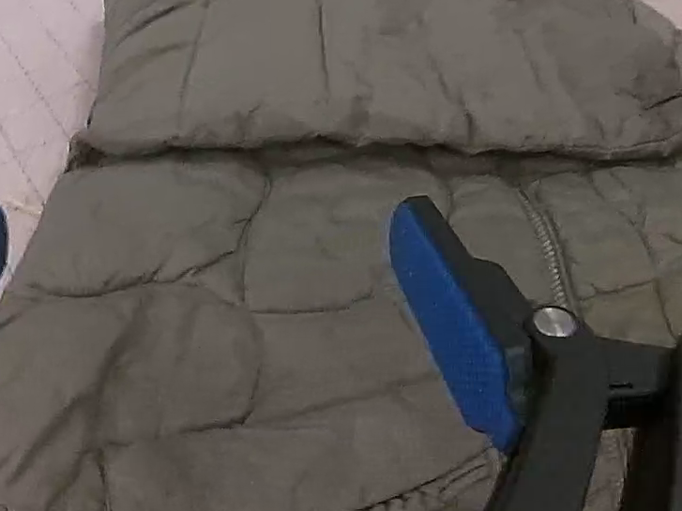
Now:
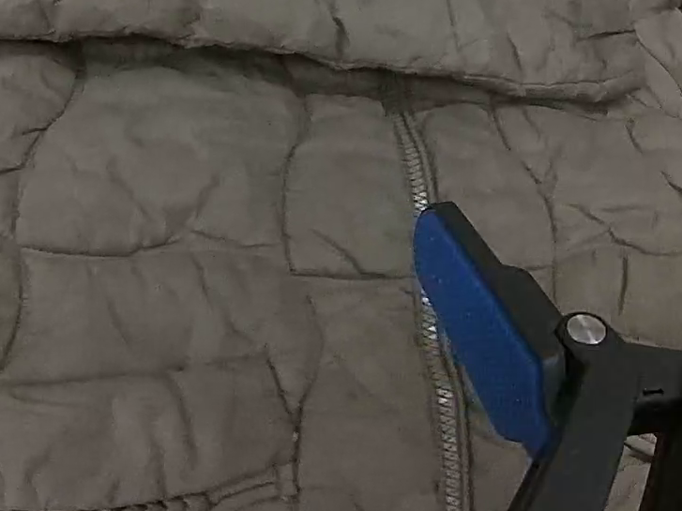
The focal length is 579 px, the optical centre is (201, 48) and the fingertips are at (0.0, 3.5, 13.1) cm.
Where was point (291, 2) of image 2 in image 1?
[431, 102]
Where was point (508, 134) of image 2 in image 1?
[602, 190]
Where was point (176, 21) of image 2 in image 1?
[349, 124]
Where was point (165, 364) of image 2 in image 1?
[390, 383]
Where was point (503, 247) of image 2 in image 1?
[615, 272]
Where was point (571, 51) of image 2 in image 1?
[640, 118]
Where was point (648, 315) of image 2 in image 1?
out of view
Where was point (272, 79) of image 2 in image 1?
[420, 167]
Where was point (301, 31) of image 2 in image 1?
[443, 125]
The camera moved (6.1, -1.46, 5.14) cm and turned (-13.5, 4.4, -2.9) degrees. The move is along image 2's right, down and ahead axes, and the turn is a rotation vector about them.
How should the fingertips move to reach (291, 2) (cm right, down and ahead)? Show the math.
In image 1: (431, 102)
Lens distortion: too large to triangulate
Estimated depth ≈ 24.1 cm
Right of the camera = (x − centre x) × depth / focal length = (291 − 201) × 24.1 / 579 = 3.7 cm
Down from the camera = (y − centre y) × depth / focal length = (2 − 48) × 24.1 / 579 = -1.9 cm
Offset = (right, down, depth) − fingertips = (3.7, -1.9, 24.1) − (0.0, 3.5, 13.1) = (3.7, -5.4, 11.0) cm
Between the fingers? no
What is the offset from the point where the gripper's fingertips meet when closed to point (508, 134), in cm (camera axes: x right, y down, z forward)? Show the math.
In image 1: (602, 190)
Lens distortion: too large to triangulate
Estimated depth ≈ 24.7 cm
Right of the camera ≈ 14.7 cm
Down from the camera ≈ 4.1 cm
Offset = (right, down, depth) − fingertips = (14.7, 4.1, 24.7) − (0.0, 3.5, 13.1) = (14.7, 0.6, 11.6) cm
Between the fingers? no
